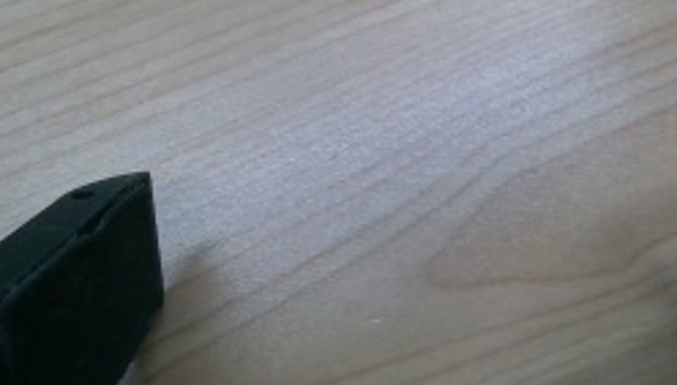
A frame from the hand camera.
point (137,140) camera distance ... 11.3cm
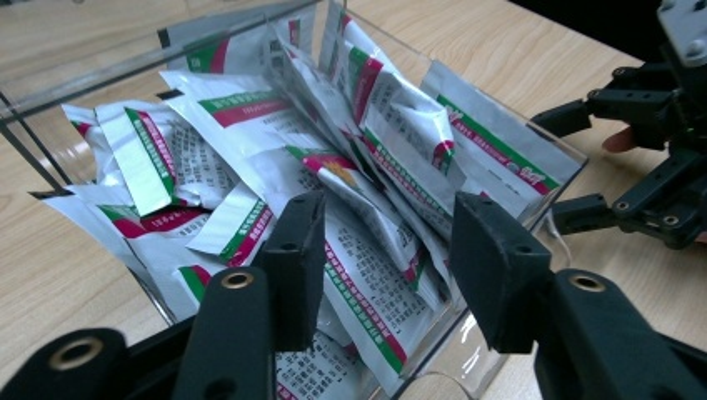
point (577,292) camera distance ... 6.2cm
